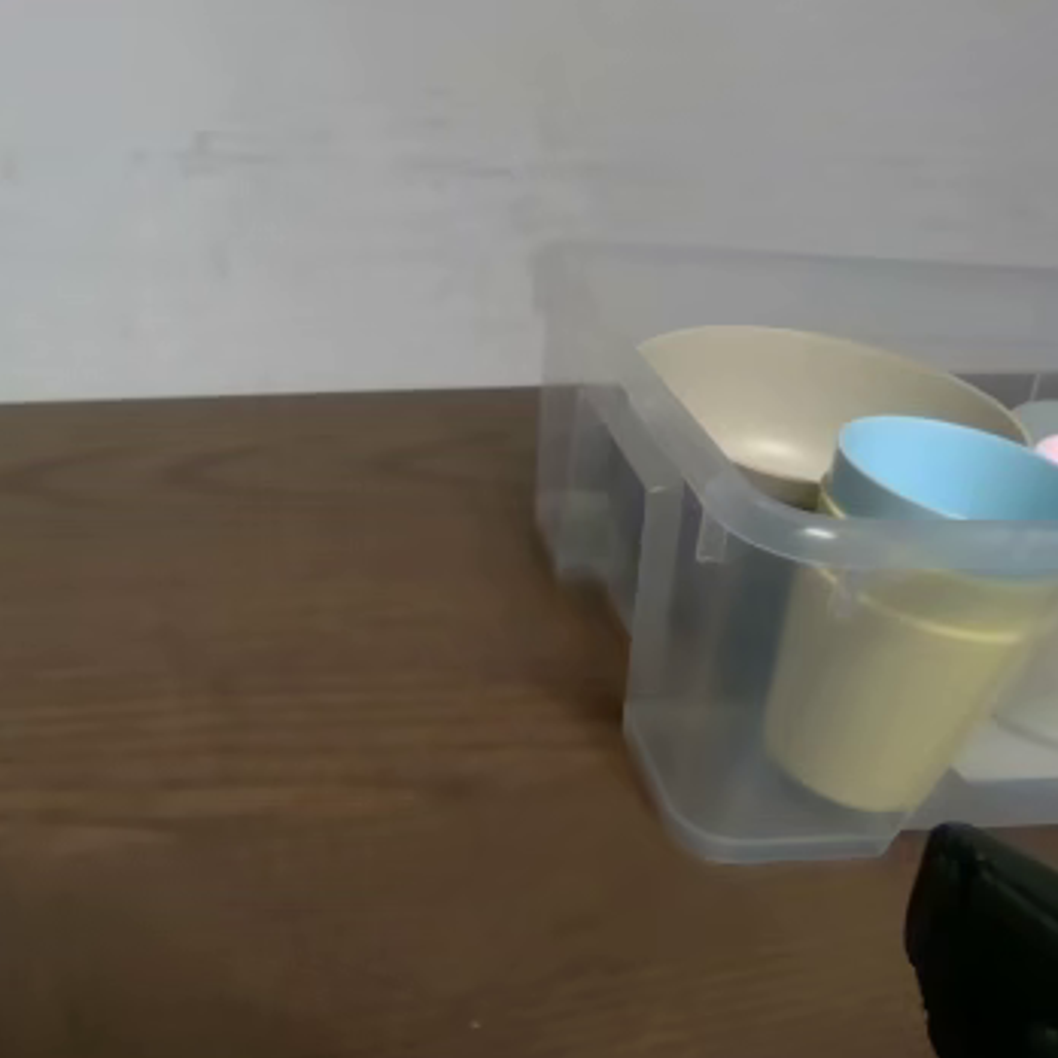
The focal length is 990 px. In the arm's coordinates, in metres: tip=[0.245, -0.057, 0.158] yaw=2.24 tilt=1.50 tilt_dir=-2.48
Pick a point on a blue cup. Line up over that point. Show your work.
Blue cup: pixel (922, 469)
Where the gripper would land: below the image
Gap right in the image ≈ 0.166 m
Gap up in the image ≈ 0.217 m
Image right, in the arm's axes = (cos(yaw), sin(yaw)) = (cos(2.24), sin(2.24)) = (-0.620, 0.784)
Image up, in the arm's axes = (-sin(yaw), cos(yaw)) = (-0.784, -0.620)
Move = gap right × image right + gap up × image up = 0.166 × (-0.620, 0.784) + 0.217 × (-0.784, -0.620) = (-0.273, -0.004) m
Goal = tip + move = (0.245, -0.057) + (-0.273, -0.004) = (-0.028, -0.061) m
Length of the move = √((-0.273)² + (-0.004)²) = 0.273 m
Already lined up (within 0.02 m)? 0.273 ≥ 0.02, so no
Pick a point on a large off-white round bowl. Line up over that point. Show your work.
Large off-white round bowl: pixel (773, 384)
Where the gripper would land: below the image
Gap right in the image ≈ 0.179 m
Gap up in the image ≈ 0.380 m
Image right, in the arm's axes = (cos(yaw), sin(yaw)) = (cos(2.24), sin(2.24)) = (-0.620, 0.784)
Image up, in the arm's axes = (-sin(yaw), cos(yaw)) = (-0.784, -0.620)
Move = gap right × image right + gap up × image up = 0.179 × (-0.620, 0.784) + 0.380 × (-0.784, -0.620) = (-0.409, -0.095) m
Goal = tip + move = (0.245, -0.057) + (-0.409, -0.095) = (-0.164, -0.152) m
Length of the move = √((-0.409)² + (-0.095)²) = 0.420 m
Already lined up (within 0.02 m)? 0.420 ≥ 0.02, so no
